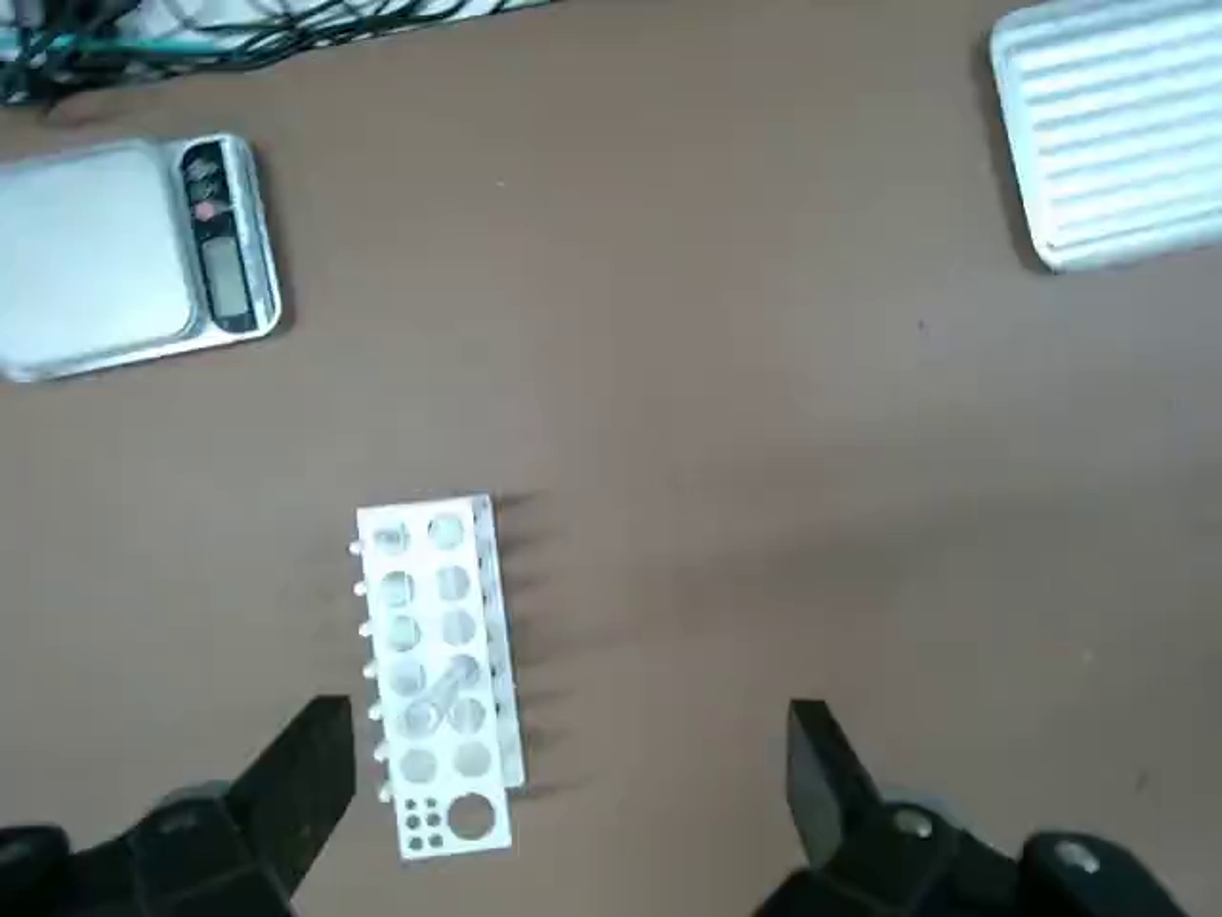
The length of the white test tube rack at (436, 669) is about 22.5 cm.
